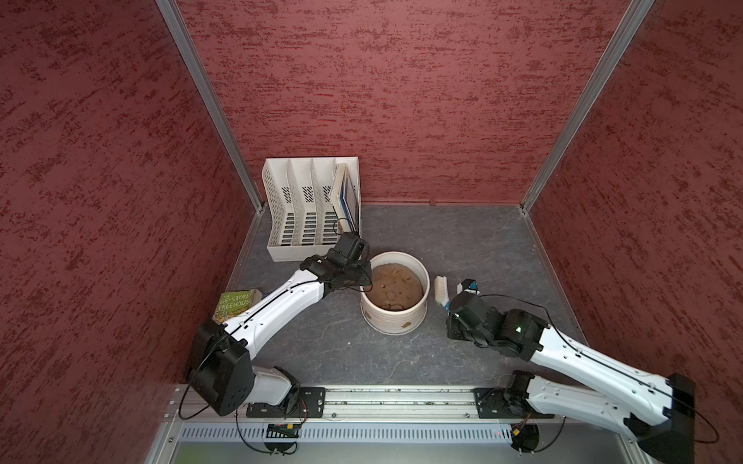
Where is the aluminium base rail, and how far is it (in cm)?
(343, 405), 76.6 cm
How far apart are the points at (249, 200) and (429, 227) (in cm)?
78.2
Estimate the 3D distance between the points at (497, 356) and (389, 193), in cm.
73.9
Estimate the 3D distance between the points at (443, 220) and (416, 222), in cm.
11.9
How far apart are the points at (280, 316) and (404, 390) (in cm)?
49.2
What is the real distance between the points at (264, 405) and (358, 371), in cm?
26.1
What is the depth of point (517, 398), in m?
0.646
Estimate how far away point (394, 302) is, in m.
0.824
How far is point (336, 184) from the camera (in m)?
0.955
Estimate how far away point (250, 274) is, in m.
1.022
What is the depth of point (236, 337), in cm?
42.9
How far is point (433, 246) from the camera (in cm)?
110.1
